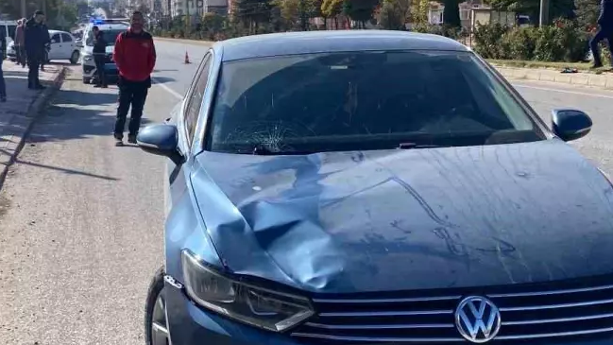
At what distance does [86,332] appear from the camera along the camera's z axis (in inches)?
212

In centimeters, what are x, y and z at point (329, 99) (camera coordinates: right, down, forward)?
(11, -36, 489)

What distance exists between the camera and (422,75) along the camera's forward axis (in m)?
5.10

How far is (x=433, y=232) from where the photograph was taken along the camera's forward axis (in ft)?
11.4

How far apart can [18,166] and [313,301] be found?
955 centimetres

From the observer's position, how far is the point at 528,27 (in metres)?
31.0

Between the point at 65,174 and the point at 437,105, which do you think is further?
the point at 65,174

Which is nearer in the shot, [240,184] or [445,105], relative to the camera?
[240,184]

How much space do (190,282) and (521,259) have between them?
3.80 feet

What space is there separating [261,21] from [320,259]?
71106 mm

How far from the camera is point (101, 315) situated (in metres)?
5.68

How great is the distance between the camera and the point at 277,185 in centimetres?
397

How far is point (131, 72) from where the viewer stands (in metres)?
12.8

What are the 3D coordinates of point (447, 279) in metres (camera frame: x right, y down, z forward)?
(0.46, 0.35, 3.27)

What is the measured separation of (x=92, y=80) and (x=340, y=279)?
25409 millimetres

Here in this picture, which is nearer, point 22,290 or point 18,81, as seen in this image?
point 22,290

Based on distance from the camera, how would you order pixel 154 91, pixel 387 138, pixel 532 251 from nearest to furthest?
pixel 532 251 → pixel 387 138 → pixel 154 91

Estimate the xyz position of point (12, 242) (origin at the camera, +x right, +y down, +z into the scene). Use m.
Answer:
(-2.37, 0.57, 7.71)

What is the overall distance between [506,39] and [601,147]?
802 inches

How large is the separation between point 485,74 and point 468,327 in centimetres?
235

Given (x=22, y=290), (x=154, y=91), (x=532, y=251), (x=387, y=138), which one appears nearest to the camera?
(x=532, y=251)

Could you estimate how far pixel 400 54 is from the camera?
5.26m

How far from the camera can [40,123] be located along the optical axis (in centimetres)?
1739
